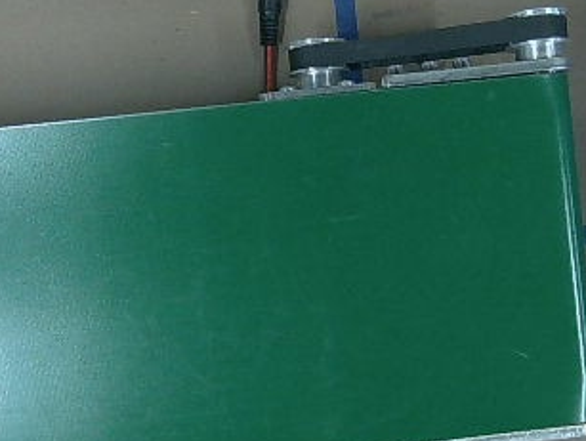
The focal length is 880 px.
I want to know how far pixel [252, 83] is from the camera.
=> about 17.1 in
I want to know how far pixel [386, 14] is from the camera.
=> about 16.9 in
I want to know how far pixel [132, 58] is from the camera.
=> about 17.2 in
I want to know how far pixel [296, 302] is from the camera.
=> about 14.6 in
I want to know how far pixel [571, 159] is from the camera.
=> about 14.3 in
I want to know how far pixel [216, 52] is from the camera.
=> about 17.1 in
